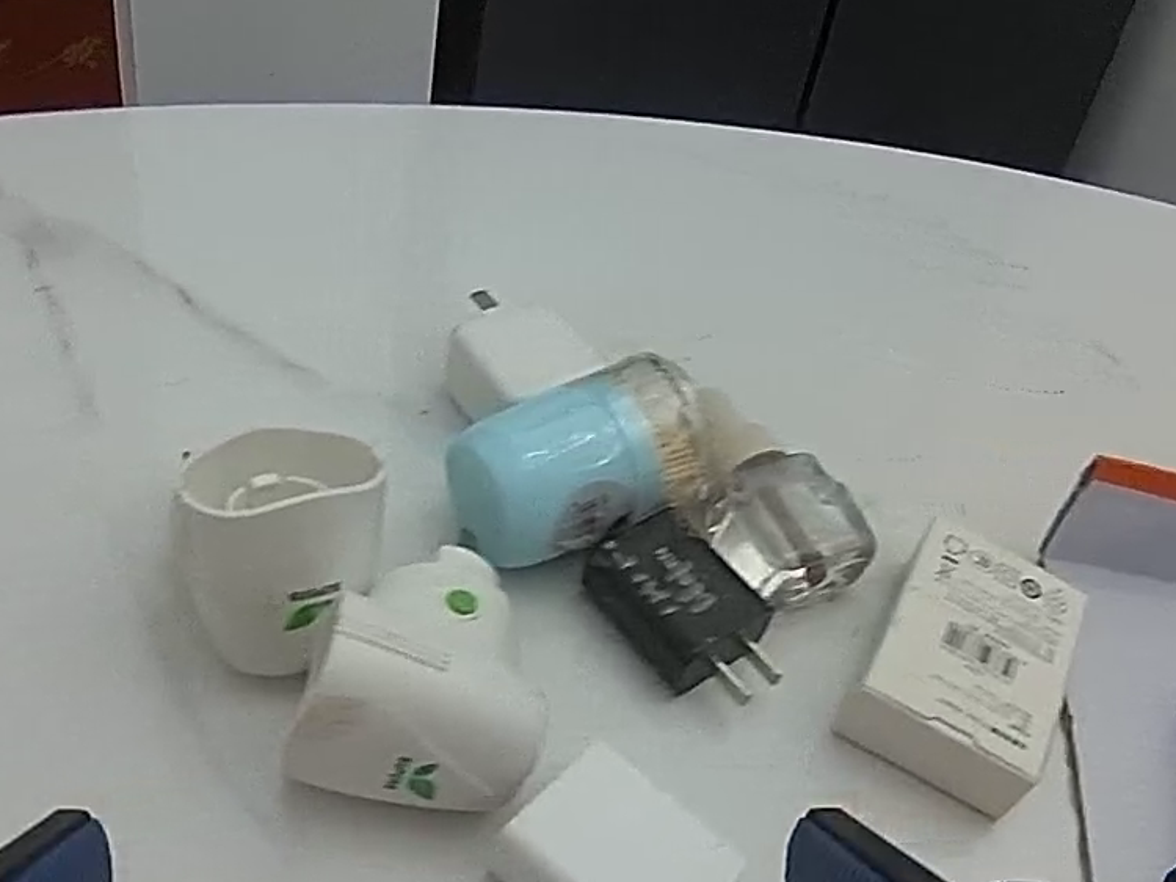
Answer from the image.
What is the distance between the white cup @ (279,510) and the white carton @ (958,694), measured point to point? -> 18.8 cm.
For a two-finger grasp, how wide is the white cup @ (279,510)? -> 5.0 cm.
